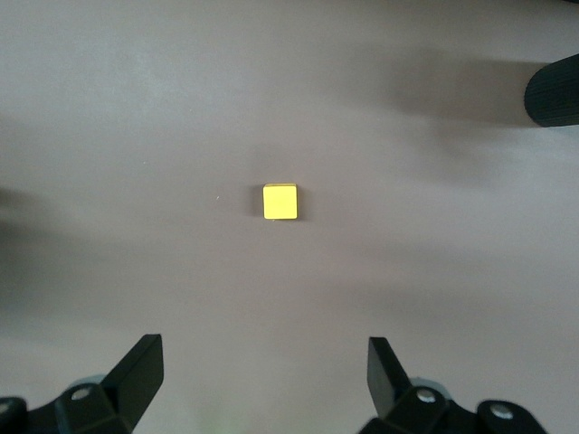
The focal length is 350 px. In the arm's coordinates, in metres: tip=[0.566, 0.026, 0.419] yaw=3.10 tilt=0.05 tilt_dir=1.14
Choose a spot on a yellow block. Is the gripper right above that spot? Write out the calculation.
Yellow block: at (280, 196)
Going straight down, the gripper lands at: (287, 217)
Offset right in the image ~ -0.009 m
Offset up in the image ~ 0.031 m
Image right, in the arm's axes = (cos(yaw), sin(yaw)) = (cos(3.10), sin(3.10)) = (-0.999, 0.042)
Image up, in the arm's axes = (-sin(yaw), cos(yaw)) = (-0.042, -0.999)
Move = offset right * image right + offset up * image up = -0.009 * (-0.999, 0.042) + 0.031 * (-0.042, -0.999) = (0.008, -0.031) m
Target = tip + move = (0.566, 0.026) + (0.008, -0.031) = (0.574, -0.005) m
Distance to move = sqrt(0.008**2 + (-0.031)**2) = 0.032 m
Lined up (within 0.02 m)? 0.032 >= 0.02, so no
